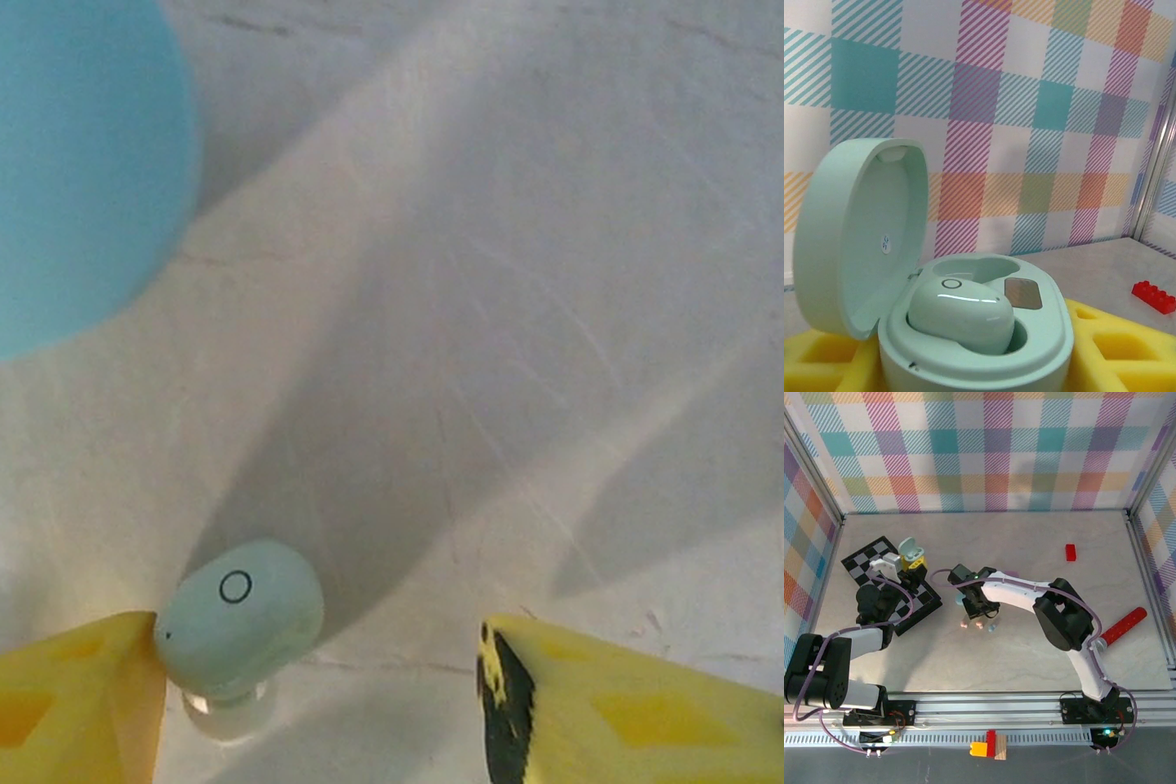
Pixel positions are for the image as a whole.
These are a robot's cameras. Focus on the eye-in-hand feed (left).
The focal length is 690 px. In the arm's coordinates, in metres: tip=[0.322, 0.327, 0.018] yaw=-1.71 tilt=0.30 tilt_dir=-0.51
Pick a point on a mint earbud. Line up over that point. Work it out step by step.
Mint earbud: pixel (237, 616)
Going straight down, the gripper lands at: (320, 637)
Error right in the picture ≈ -0.010 m
Error up in the picture ≈ 0.010 m
Picture right, in the arm's axes = (cos(yaw), sin(yaw)) = (cos(-1.71), sin(-1.71)) = (-0.139, -0.990)
Picture up, in the arm's axes = (-sin(yaw), cos(yaw)) = (0.990, -0.139)
Move = error right * picture right + error up * picture up = -0.010 * (-0.139, -0.990) + 0.010 * (0.990, -0.139) = (0.011, 0.009) m
Goal = tip + move = (0.322, 0.327) + (0.011, 0.009) = (0.333, 0.336) m
Distance to move = sqrt(0.011^2 + 0.009^2) = 0.014 m
Lined up before the move (within 0.02 m)? 0.014 < 0.02, so yes
